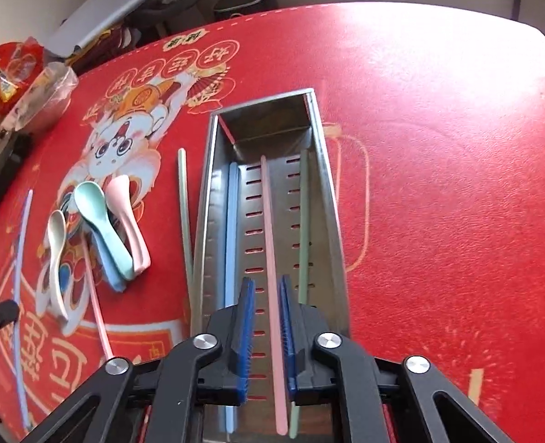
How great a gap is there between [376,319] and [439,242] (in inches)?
2.89

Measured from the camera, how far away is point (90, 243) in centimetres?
27.5

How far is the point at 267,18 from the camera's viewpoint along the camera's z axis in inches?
15.66

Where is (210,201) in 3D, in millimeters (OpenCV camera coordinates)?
(-45, -15, 205)

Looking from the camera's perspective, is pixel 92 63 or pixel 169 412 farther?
pixel 92 63

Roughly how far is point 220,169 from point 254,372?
0.161 meters

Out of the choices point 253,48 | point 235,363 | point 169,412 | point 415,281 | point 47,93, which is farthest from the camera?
point 47,93

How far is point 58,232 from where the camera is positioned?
11.17 inches

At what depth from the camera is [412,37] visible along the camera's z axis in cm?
28.8

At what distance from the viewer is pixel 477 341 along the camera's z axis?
0.143 meters

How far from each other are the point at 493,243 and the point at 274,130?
0.218 meters

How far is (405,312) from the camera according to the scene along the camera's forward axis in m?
0.169

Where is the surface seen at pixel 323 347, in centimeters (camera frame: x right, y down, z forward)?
(1.4, 3.4, 7.1)

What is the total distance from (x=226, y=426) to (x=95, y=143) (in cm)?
41.5

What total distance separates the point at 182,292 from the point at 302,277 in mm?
99

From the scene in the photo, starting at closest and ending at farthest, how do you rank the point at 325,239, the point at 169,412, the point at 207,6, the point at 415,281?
the point at 169,412
the point at 415,281
the point at 325,239
the point at 207,6

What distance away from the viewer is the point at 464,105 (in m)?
0.224

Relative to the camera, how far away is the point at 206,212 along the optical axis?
19.7 centimetres

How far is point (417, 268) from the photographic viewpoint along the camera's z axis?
7.06 inches

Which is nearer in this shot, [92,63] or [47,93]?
[47,93]

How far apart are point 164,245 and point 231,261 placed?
74mm

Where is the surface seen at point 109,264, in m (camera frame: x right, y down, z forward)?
(-0.152, 0.040, 0.231)

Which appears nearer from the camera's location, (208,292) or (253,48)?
(208,292)
